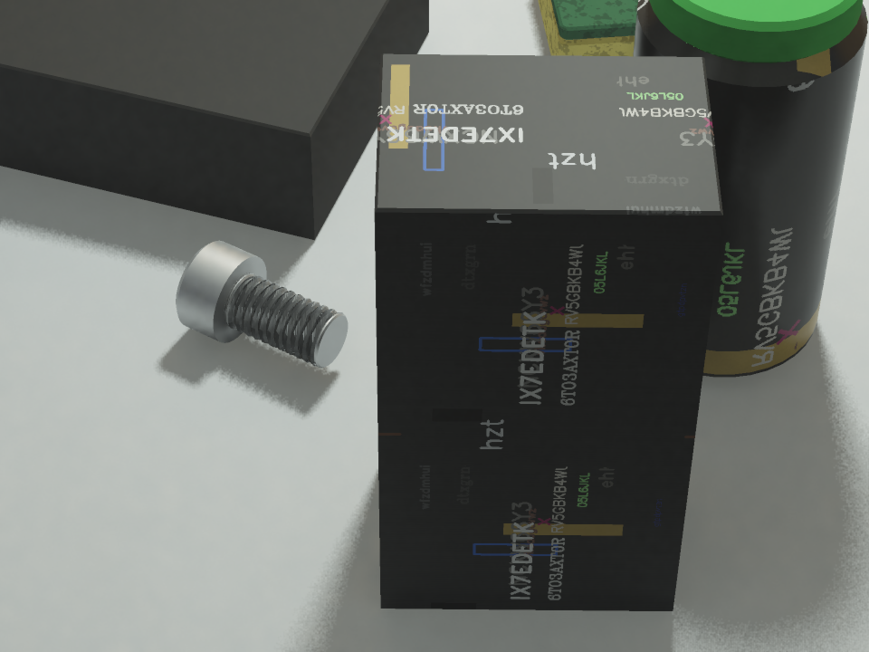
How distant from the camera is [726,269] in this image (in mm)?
728

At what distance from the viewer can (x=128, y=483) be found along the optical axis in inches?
28.99

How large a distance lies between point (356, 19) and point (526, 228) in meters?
0.256

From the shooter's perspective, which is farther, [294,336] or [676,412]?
[294,336]

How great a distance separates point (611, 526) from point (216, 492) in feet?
0.442

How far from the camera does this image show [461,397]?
25.00 inches

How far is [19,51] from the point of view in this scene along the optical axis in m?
0.813

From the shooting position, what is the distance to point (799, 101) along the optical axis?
0.683 metres

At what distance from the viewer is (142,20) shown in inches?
32.49

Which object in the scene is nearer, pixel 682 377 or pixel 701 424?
pixel 682 377

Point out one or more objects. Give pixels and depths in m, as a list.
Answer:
- bolt [254,306]: 0.760 m

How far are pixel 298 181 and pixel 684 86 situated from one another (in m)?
0.210

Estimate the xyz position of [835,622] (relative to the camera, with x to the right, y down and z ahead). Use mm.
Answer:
(121, 89, 699)

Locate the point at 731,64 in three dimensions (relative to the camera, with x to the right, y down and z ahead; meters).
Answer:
(0.087, -0.076, 0.677)

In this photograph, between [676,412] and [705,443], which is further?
[705,443]

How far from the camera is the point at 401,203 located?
0.588 metres

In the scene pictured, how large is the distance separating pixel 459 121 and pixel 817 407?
20.8 centimetres

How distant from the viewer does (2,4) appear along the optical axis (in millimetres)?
831
